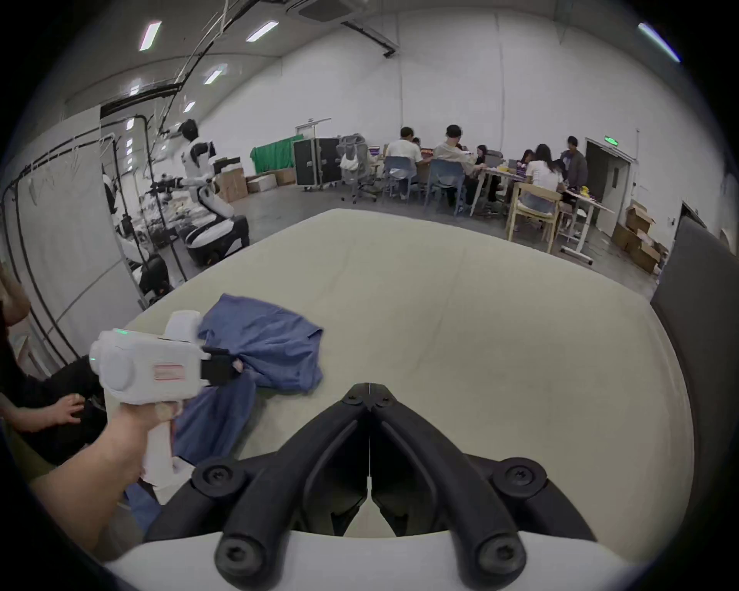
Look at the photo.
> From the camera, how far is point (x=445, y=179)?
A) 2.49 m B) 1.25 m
A)
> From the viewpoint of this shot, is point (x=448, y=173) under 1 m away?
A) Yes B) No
B)
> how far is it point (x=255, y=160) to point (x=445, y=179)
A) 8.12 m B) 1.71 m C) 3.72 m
A)
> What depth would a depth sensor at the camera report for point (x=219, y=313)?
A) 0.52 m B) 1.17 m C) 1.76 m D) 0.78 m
A)
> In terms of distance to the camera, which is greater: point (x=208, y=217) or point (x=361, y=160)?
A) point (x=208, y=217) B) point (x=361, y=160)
B)
